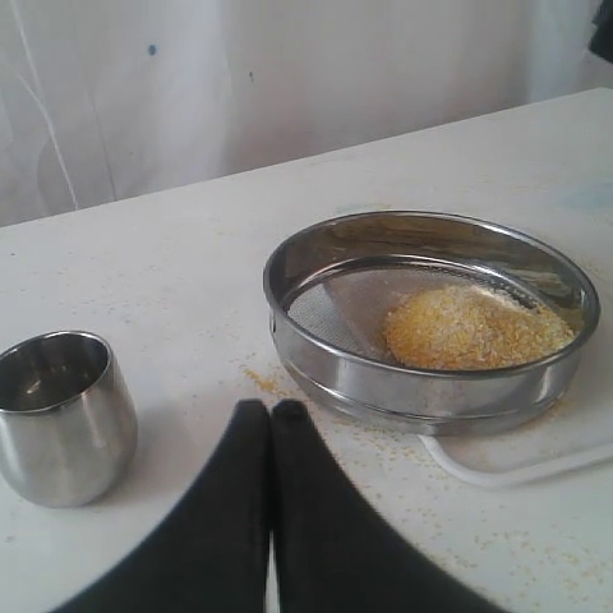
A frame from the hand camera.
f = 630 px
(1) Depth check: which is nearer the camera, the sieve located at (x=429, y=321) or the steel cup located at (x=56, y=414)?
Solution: The steel cup.
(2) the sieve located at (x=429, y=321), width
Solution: 18.0 cm.
